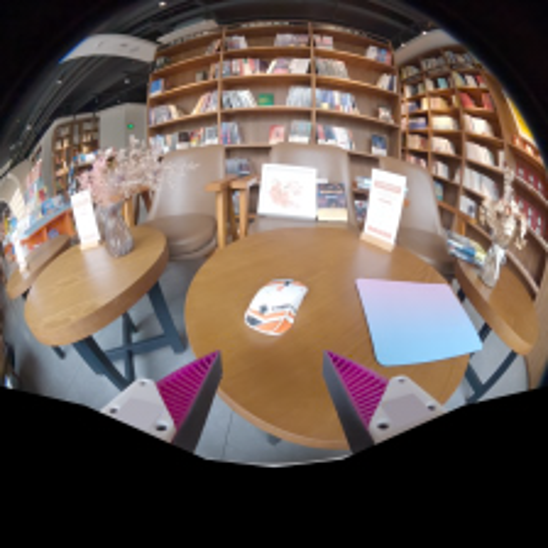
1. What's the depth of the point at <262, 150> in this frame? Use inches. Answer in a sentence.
Relative to the camera, the point at <262, 150> sits at a depth of 75.0 in.
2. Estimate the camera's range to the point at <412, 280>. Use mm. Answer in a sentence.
The point at <412, 280> lies at roughly 416 mm from the camera.
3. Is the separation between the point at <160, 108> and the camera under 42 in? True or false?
false
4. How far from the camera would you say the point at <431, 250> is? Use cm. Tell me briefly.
The depth of the point at <431, 250> is 78.7 cm.
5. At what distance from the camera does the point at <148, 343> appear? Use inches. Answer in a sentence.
The camera sees the point at <148, 343> at a depth of 27.7 in.
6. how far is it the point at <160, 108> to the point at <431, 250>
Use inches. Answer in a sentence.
The direct distance between the point at <160, 108> and the point at <431, 250> works out to 97.8 in.
